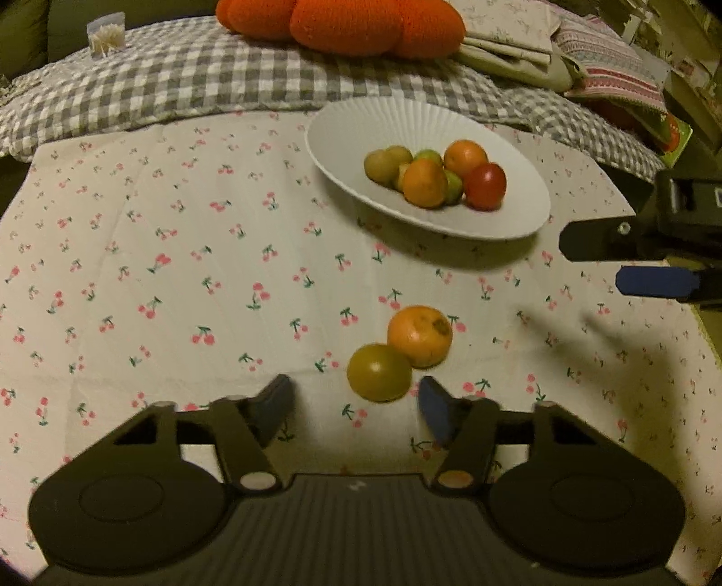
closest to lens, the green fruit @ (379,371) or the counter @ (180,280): The green fruit
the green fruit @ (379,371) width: 1.3 inches
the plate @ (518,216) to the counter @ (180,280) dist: 10.0 inches
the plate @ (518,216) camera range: 9.5 inches
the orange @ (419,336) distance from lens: 6.8 inches
